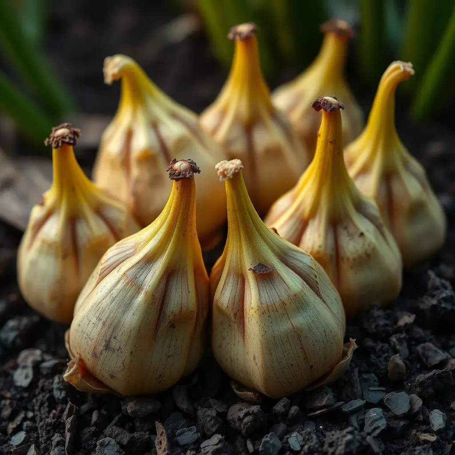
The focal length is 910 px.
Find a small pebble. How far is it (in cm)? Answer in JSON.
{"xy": [140, 406], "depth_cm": 24.4}
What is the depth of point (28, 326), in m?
0.282
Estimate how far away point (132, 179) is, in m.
0.268
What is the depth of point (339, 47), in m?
0.293
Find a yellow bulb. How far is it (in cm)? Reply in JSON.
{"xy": [395, 176], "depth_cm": 26.9}
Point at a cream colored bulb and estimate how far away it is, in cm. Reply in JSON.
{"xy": [272, 305], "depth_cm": 22.8}
